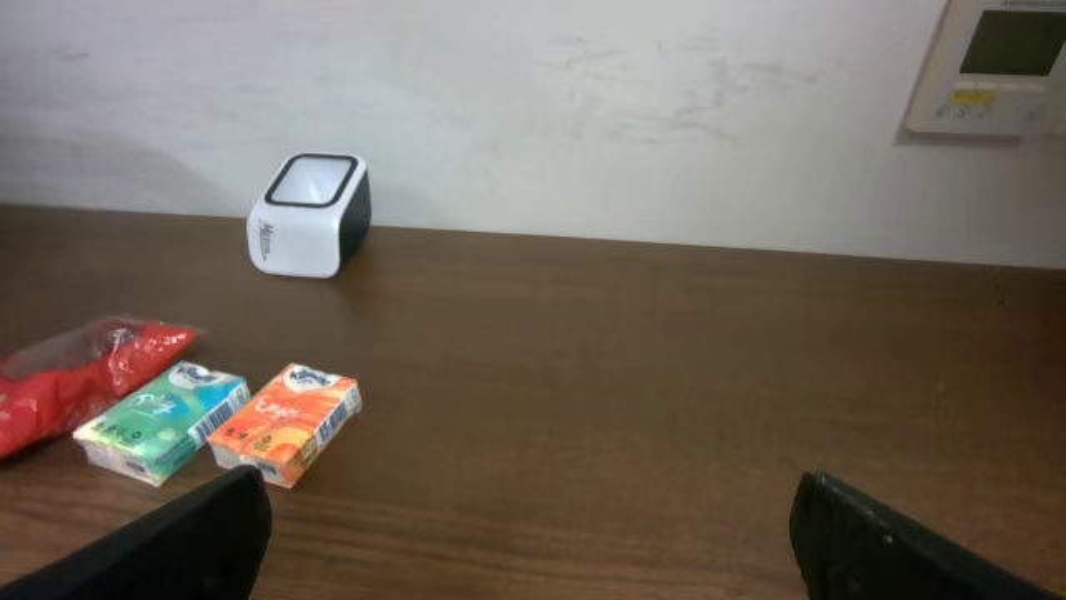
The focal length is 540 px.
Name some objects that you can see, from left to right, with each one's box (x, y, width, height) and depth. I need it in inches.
red plastic bag: [0, 317, 198, 141]; 13.0 in
green tissue pack: [73, 362, 177, 125]; 11.7 in
orange tissue pack: [208, 363, 153, 125]; 12.1 in
white wall control panel: [906, 0, 160, 135]; 20.3 in

